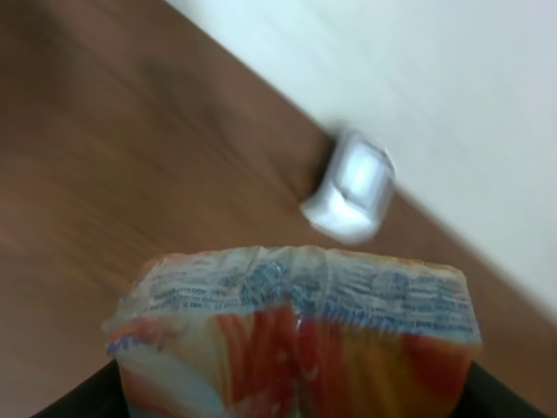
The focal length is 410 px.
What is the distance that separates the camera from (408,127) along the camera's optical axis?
1.893 ft

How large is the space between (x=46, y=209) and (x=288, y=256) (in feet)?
1.296

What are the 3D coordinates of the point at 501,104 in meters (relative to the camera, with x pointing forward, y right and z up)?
(0.491, 0.277, 0.130)

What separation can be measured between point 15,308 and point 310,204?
1.206 ft

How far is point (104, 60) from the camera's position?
0.464 m

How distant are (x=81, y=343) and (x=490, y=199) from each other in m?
0.611

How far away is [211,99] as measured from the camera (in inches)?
21.03

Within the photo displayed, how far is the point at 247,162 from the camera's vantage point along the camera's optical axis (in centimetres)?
54.5

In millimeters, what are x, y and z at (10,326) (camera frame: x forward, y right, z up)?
(365, -238, -104)

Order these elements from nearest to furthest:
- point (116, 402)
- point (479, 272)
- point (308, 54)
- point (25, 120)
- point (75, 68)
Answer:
1. point (116, 402)
2. point (25, 120)
3. point (75, 68)
4. point (308, 54)
5. point (479, 272)

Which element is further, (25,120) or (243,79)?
(243,79)

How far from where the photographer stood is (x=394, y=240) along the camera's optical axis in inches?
26.66

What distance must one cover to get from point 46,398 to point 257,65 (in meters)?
0.462

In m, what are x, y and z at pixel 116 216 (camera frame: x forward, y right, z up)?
(0.436, -0.172, -0.008)

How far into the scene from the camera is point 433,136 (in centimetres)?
57.5

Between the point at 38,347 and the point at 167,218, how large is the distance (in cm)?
17.5

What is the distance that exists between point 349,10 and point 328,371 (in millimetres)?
467

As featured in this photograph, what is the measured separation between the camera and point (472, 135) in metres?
0.549

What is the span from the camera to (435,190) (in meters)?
0.676

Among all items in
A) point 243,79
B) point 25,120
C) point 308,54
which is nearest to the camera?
point 25,120

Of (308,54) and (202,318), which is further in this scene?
(308,54)

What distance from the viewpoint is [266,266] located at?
77 millimetres

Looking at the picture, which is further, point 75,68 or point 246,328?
point 75,68
